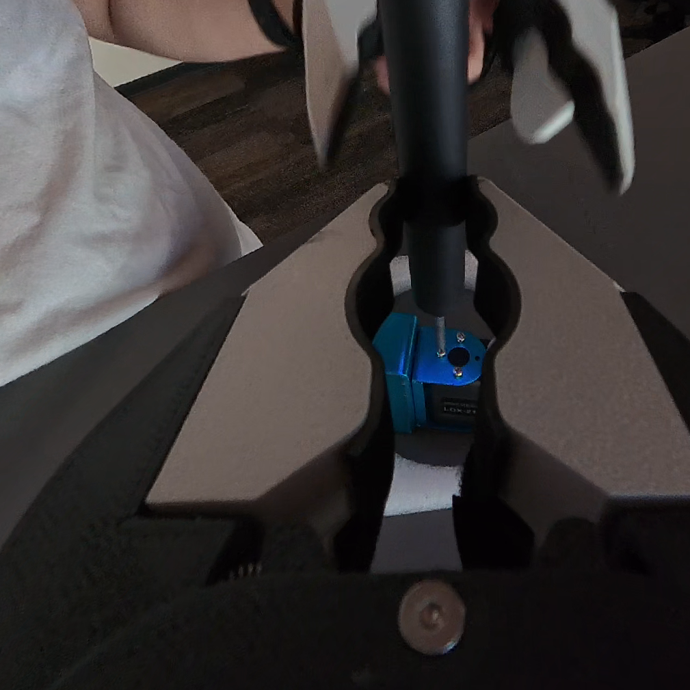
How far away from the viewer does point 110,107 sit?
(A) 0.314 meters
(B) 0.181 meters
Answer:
A
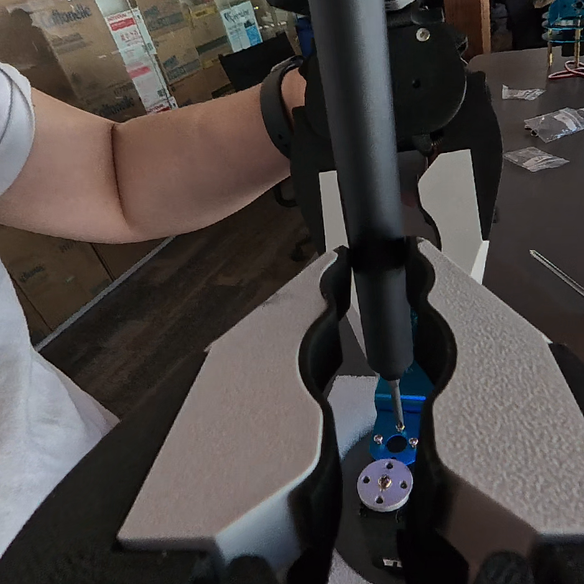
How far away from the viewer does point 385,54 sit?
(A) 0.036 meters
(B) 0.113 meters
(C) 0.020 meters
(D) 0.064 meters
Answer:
B
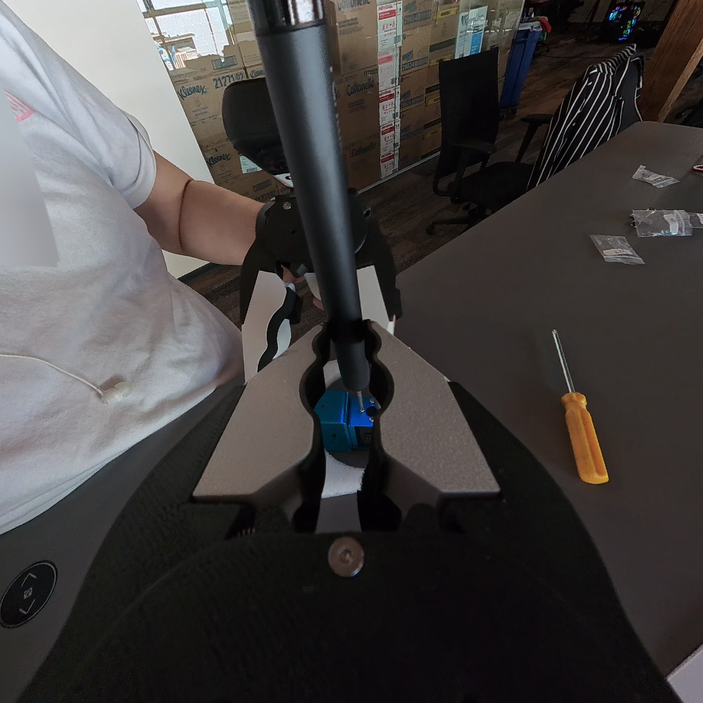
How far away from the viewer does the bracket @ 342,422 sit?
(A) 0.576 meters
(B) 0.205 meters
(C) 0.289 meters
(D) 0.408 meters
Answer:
B
